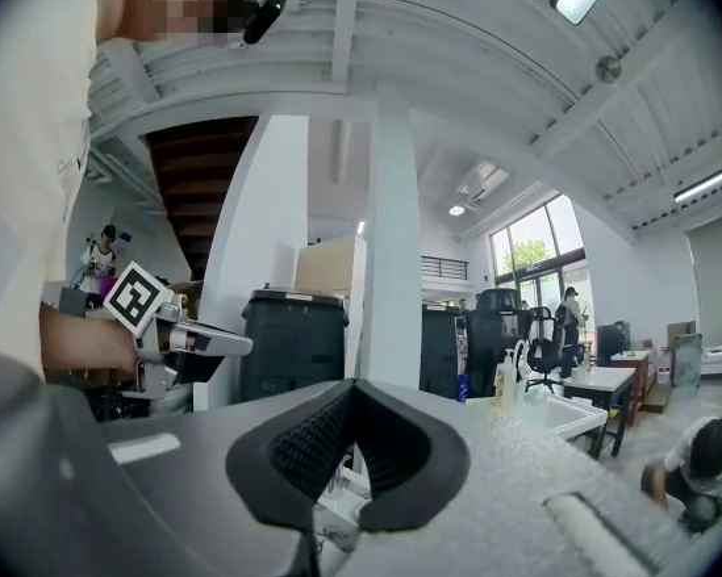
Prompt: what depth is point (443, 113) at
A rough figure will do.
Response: It's about 111 cm away.

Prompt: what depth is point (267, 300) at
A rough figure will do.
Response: It's about 93 cm away.

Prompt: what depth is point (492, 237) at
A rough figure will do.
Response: It's about 612 cm away.

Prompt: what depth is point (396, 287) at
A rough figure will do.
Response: It's about 78 cm away.

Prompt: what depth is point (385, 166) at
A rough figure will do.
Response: It's about 88 cm away.

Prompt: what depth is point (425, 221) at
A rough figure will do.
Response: It's about 630 cm away.

